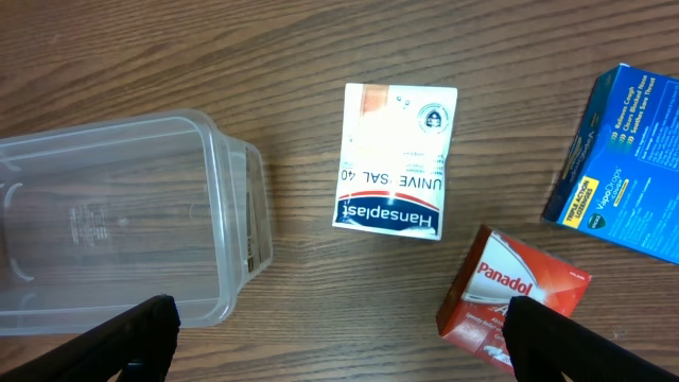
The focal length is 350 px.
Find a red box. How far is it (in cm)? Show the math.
Location: (507, 271)
Opposite edges: (483, 359), (537, 250)
Size in the image = sqrt((537 - 483)^2 + (359 - 250)^2) = 122 px
True size ≈ 8.6 cm
Depth = focal length * true size / size in the image = 350 * 8.6 / 122 = 24.7 cm
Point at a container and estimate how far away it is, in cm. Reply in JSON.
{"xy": [135, 219], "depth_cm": 32.9}
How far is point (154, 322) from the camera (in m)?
0.09
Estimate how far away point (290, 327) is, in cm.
30.3
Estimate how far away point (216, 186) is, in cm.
20.5
